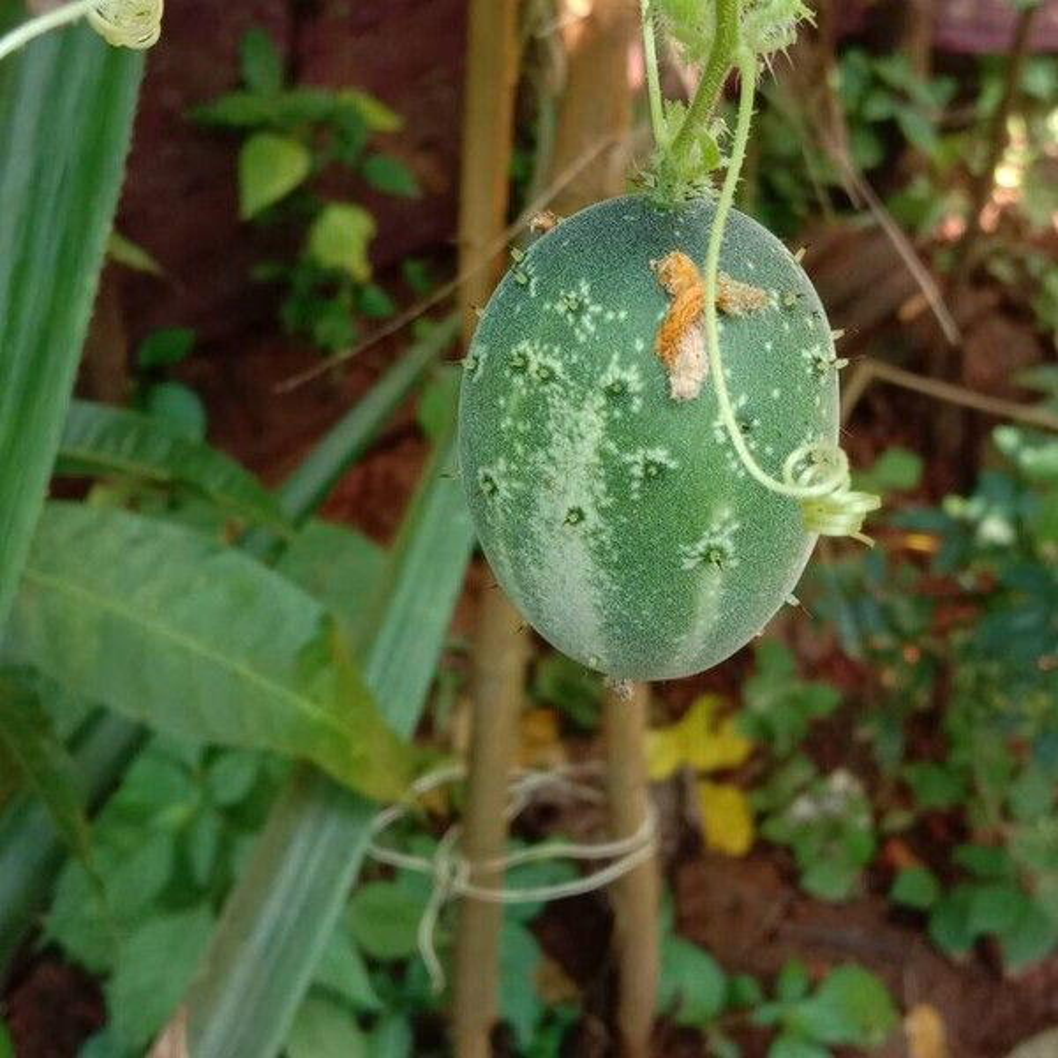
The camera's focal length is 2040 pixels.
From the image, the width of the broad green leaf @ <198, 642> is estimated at 3.1 centimeters.
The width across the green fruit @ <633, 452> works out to 3.9 centimeters.
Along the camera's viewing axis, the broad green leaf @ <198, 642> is 32.8 centimeters out.
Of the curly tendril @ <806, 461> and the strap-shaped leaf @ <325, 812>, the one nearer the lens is the curly tendril.
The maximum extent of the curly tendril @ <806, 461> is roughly 4.8 centimeters.
